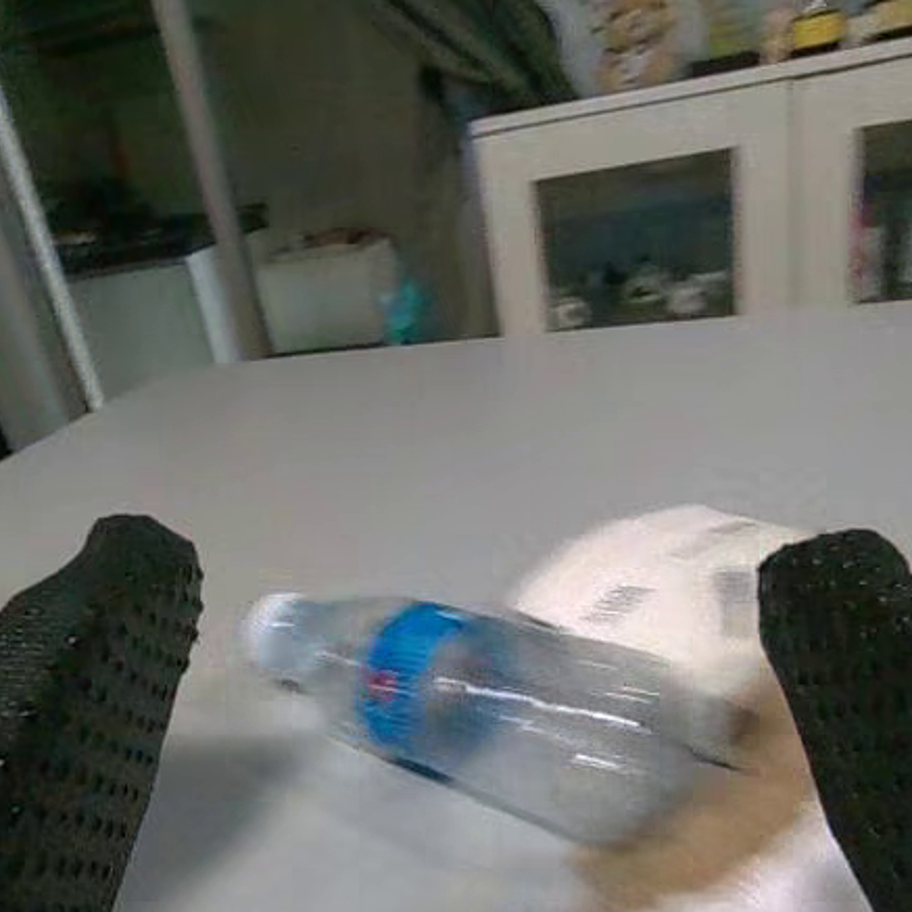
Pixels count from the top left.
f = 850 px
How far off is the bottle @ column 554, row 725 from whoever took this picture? 9.2 in
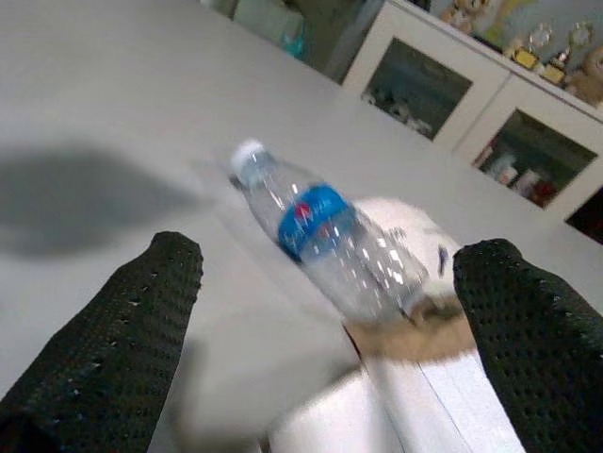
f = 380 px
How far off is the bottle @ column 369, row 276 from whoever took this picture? 8.9 in
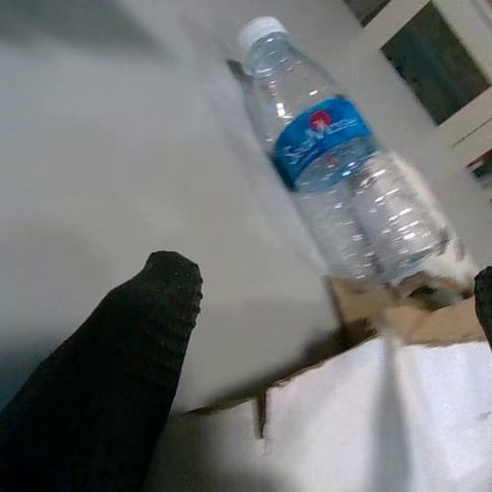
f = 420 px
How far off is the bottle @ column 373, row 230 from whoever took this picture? 8.1 in
